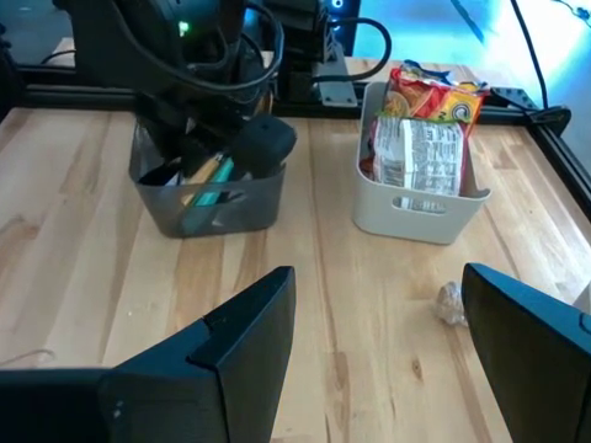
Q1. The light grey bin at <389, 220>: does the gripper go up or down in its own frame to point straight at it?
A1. Down

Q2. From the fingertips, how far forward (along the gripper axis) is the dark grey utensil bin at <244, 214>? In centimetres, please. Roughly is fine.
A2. Approximately 28 centimetres

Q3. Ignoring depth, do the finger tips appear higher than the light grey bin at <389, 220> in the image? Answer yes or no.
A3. No

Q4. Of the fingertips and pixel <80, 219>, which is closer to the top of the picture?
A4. Pixel <80, 219>

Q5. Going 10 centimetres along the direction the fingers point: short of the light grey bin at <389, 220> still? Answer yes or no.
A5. Yes

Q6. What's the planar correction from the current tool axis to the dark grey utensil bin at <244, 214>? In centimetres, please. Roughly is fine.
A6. Left: 12 centimetres, down: 8 centimetres

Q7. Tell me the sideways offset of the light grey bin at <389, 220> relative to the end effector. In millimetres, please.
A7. Right: 31 millimetres

